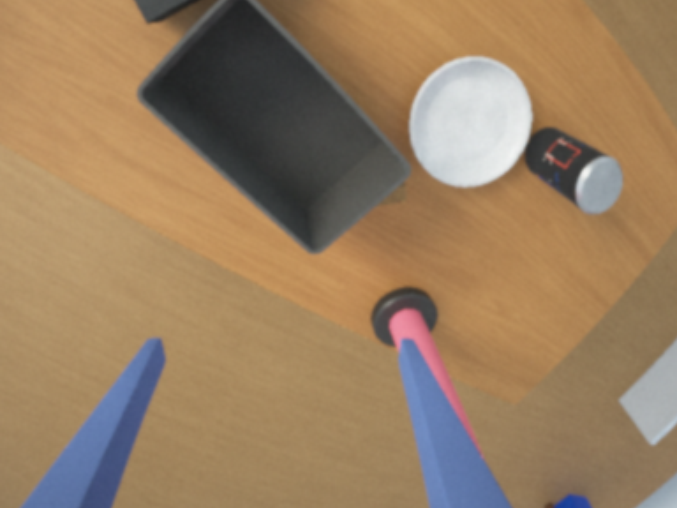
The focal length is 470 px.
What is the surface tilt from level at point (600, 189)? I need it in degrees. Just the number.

0

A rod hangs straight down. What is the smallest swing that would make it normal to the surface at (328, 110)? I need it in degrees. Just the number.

0

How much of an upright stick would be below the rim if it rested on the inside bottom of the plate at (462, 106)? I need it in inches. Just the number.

0.6

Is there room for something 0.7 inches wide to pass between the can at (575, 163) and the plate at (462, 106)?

no

